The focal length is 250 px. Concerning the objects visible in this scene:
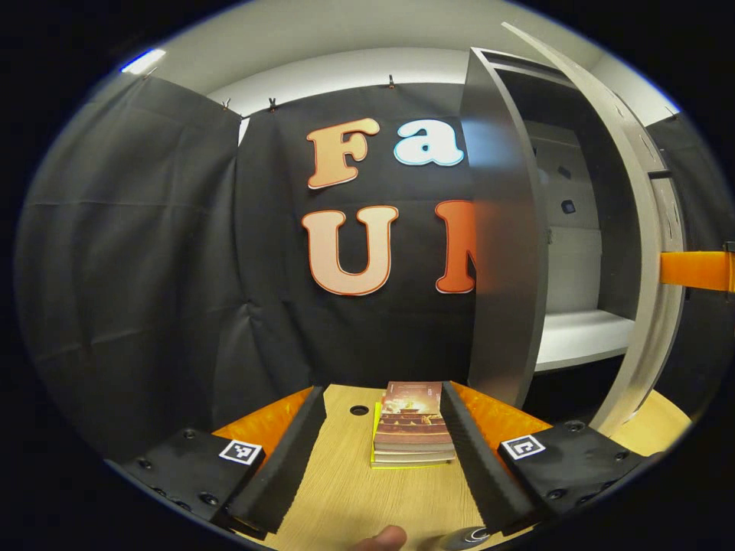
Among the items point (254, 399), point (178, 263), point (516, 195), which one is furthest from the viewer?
point (254, 399)

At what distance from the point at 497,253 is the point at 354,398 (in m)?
0.707

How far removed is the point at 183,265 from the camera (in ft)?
2.158

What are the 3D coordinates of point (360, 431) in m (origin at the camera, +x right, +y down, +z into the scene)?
(-0.029, 0.502, 0.575)

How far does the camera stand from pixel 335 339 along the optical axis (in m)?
0.871

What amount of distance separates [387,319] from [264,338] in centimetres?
49.0

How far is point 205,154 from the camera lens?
2.313ft

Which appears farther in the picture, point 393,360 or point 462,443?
point 393,360

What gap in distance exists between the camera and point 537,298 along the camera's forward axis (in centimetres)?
25.3

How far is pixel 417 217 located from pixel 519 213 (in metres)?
0.498

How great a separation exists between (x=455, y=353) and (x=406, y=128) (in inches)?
37.71

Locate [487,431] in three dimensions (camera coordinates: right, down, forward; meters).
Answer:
(0.052, 0.080, 0.080)

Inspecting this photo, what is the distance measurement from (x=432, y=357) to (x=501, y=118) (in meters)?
0.804

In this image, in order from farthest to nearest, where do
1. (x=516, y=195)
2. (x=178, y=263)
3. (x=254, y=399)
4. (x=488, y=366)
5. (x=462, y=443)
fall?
(x=254, y=399) → (x=178, y=263) → (x=488, y=366) → (x=516, y=195) → (x=462, y=443)

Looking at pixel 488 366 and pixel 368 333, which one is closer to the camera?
pixel 488 366

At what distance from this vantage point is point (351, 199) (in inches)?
32.46

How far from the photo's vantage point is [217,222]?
30.97 inches

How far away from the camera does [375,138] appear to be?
0.802 m

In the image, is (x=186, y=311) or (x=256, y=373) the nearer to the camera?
(x=186, y=311)

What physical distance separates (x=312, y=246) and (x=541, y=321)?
0.753 meters

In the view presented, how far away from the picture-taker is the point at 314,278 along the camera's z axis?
34.03 inches

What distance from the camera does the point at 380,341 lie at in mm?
826

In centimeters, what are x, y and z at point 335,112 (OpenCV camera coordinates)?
(-14.8, -78.6, 82.7)
